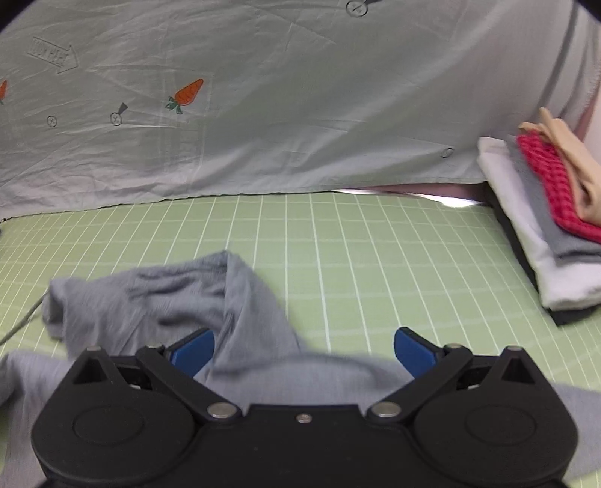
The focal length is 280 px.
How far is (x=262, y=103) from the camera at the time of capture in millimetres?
362

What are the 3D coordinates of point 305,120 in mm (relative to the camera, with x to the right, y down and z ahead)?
(-3, -215, 390)

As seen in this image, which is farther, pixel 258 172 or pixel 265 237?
pixel 258 172

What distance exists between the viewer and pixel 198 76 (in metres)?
0.316

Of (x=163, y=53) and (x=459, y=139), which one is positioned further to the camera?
(x=459, y=139)

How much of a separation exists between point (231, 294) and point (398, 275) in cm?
19.7

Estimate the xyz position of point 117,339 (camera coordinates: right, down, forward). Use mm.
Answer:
(-192, 79, 226)

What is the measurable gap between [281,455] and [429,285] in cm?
31.6

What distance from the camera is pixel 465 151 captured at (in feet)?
1.417

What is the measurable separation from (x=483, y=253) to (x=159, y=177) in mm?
551

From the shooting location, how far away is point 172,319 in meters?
0.248

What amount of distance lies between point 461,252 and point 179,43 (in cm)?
50.9

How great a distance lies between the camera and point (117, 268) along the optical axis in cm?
31.2

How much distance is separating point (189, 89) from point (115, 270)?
0.919 feet

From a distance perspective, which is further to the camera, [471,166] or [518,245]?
[471,166]

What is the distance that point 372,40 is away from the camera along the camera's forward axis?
0.935 feet

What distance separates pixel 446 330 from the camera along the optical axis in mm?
271

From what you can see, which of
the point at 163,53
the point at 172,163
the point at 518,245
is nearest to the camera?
the point at 163,53

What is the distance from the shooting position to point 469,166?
442 mm

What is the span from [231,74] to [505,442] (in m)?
0.439

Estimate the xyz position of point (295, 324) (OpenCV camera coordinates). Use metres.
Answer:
(-0.012, 0.063, 0.274)

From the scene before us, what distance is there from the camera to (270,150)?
0.420 metres

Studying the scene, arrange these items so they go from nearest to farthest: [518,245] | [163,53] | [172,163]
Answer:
[163,53]
[518,245]
[172,163]
